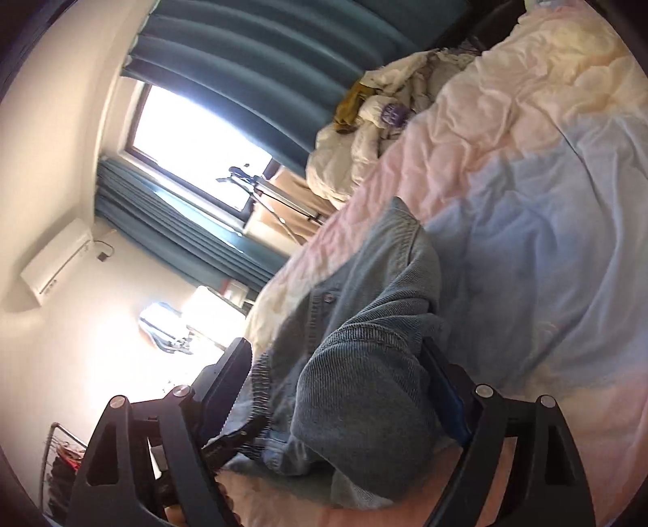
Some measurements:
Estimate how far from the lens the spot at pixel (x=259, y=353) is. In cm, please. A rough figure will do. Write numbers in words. Fifty-two centimetres
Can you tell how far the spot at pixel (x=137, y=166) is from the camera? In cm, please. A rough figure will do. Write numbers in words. One hundred forty-two centimetres
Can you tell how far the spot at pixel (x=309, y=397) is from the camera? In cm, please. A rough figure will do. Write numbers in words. Ten centimetres
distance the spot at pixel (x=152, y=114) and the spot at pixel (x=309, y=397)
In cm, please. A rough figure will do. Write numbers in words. Two hundred twenty-three centimetres
